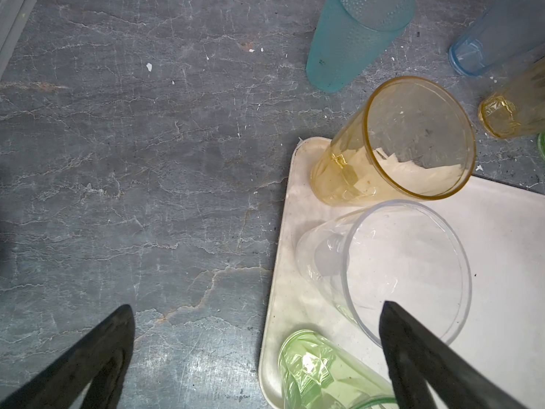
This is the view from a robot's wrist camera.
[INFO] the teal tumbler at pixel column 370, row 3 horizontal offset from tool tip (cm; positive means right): 10.2
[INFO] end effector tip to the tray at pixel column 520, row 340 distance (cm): 39.3
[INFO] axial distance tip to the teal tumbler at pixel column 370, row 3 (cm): 20.7
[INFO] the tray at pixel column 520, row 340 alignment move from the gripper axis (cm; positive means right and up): (31.3, -20.5)
